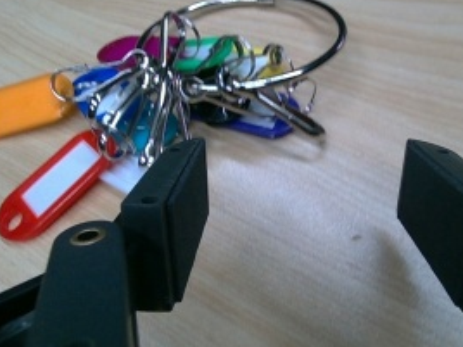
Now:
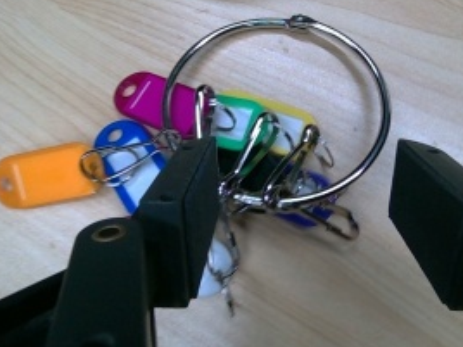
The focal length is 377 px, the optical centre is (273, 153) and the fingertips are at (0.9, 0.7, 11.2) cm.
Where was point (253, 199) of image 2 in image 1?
[209, 88]
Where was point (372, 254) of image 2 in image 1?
[343, 161]
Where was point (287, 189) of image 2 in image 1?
[242, 76]
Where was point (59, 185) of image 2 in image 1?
[27, 111]
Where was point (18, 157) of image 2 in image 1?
out of view
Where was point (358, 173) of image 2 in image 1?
[315, 61]
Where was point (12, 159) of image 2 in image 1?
out of view
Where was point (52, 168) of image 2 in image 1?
[25, 96]
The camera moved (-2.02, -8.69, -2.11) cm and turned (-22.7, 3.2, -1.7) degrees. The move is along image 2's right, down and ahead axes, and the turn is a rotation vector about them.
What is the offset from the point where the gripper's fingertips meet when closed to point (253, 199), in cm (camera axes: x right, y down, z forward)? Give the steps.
In image 1: (209, 88)
Lens distortion: small
Corrected for the turn = (209, 88) rotated by (22.7, -3.2, 1.7) degrees = (179, -92)
Disparity in y = -92 - 199 = -291 px
Pixels from centre = -92 - 153 = -245 px
Depth = (focal length * move down - pixels from centre * move ahead) / disparity = (377 * (-8.69) - (-245) * (-2.11)) / (-291) = (-3276.13 - 516.95) / (-291) = -3793.08 / (-291) = 13.0 cm
Right of the camera = (x - centre x) * depth / focal length = (253 - 273) * 13.0 / 377 = -0.7 cm
Down from the camera = (y - centre y) * depth / focal length = (199 - 153) * 13.0 / 377 = 1.6 cm
Offset = (right, down, depth) - fingertips = (-0.7, 1.6, 13.0) - (0.9, 0.7, 11.2) = (-1.6, 0.9, 1.8) cm
Between the fingers? maybe
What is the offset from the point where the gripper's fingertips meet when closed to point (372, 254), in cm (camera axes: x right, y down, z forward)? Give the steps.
In image 1: (343, 161)
Lens distortion: small
Corrected for the turn = (343, 161) rotated by (22.7, -3.2, 1.7) degrees = (327, 7)
Disparity in y = 7 - 254 = -247 px
Pixels from centre = 7 - 153 = -146 px
Depth = (focal length * move down - pixels from centre * move ahead) / disparity = (377 * (-8.69) - (-146) * (-2.11)) / (-247) = (-3276.13 - 308.06) / (-247) = -3584.19 / (-247) = 14.5 cm
Right of the camera = (x - centre x) * depth / focal length = (372 - 273) * 14.5 / 377 = 3.8 cm
Down from the camera = (y - centre y) * depth / focal length = (254 - 153) * 14.5 / 377 = 3.9 cm
Offset = (right, down, depth) - fingertips = (3.8, 3.9, 14.5) - (0.9, 0.7, 11.2) = (2.9, 3.2, 3.3) cm
Between the fingers? no
